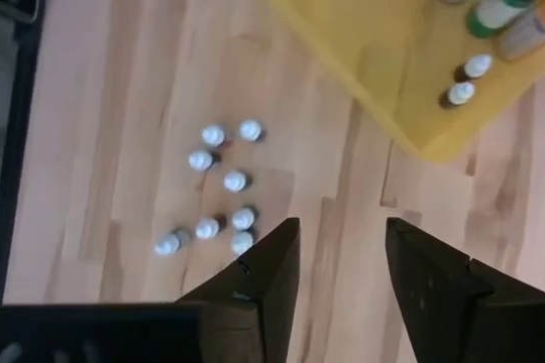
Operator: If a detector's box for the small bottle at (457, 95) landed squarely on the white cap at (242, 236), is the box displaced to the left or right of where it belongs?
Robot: left
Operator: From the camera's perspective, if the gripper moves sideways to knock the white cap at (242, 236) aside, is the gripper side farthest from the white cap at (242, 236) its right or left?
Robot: right
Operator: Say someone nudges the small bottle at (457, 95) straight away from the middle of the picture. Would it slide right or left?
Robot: right
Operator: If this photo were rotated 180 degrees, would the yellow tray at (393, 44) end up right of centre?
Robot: no
